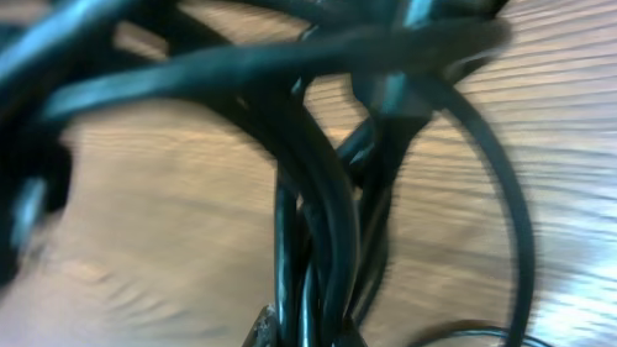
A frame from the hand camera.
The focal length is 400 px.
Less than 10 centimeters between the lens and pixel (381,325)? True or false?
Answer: false
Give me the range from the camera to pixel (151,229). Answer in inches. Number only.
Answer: 15.6
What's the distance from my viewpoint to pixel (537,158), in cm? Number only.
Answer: 21.5
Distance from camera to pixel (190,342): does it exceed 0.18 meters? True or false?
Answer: true
